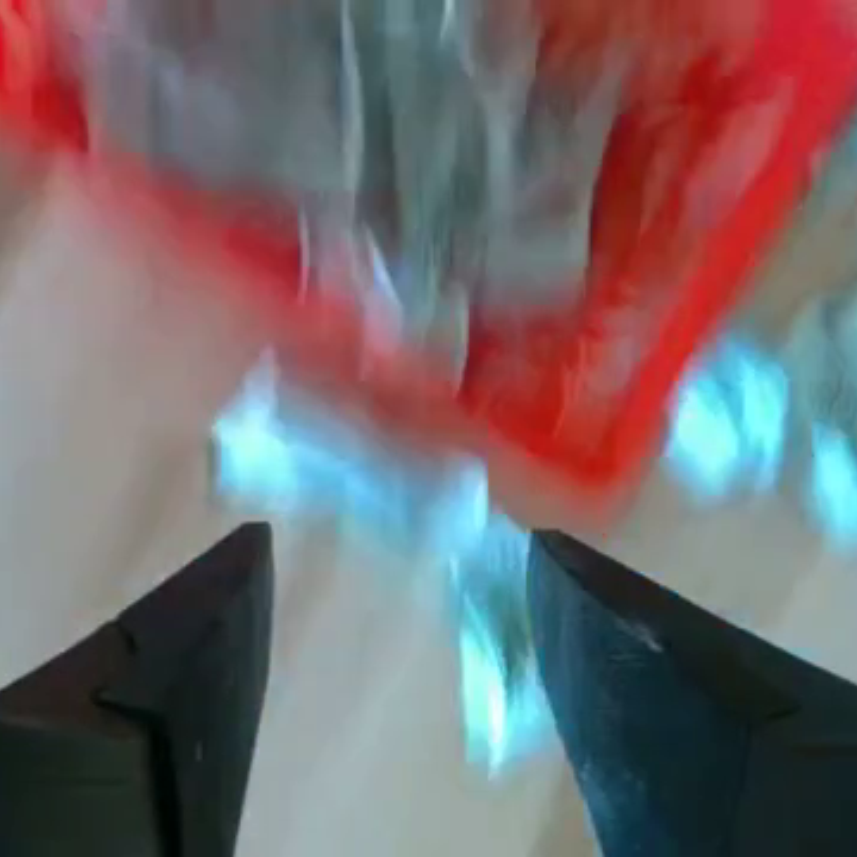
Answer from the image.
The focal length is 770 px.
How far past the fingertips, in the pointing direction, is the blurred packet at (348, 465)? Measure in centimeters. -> 7.7 cm
